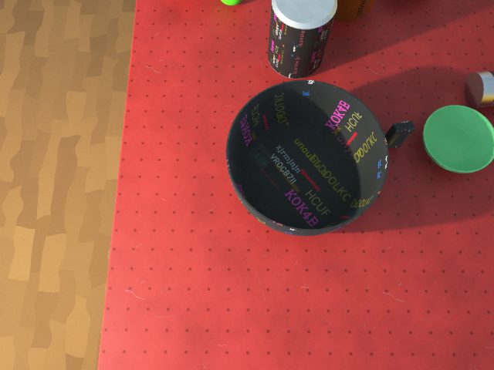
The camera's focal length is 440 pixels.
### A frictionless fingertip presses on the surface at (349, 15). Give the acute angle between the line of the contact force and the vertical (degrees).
Roughly 89 degrees.

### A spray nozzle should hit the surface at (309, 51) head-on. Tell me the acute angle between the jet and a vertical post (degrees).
Roughly 90 degrees.

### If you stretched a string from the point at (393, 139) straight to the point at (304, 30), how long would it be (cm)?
Roughly 17 centimetres.

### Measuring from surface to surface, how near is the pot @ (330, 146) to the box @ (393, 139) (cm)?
Roughly 3 centimetres.

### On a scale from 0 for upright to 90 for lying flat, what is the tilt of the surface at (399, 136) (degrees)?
Roughly 0 degrees.

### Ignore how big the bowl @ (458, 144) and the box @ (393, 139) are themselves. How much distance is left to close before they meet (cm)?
Roughly 2 centimetres.

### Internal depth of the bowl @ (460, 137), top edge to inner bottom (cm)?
Roughly 2 centimetres.

